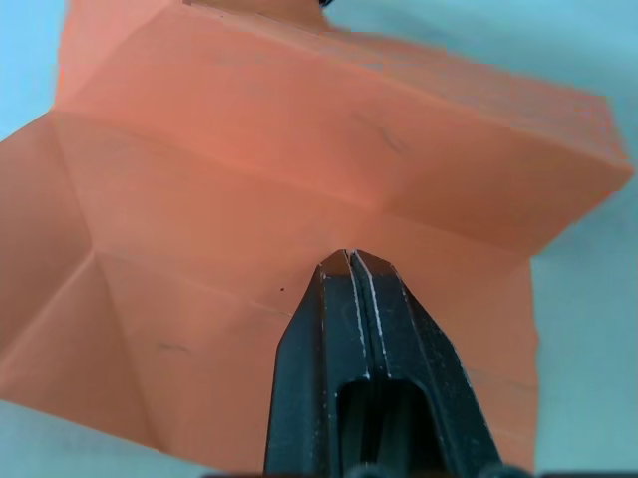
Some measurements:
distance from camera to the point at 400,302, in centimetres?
7.0
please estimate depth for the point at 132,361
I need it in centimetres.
8.7
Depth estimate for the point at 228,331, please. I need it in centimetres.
9.3
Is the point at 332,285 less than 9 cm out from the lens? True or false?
True.
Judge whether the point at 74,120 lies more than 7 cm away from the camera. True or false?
True.
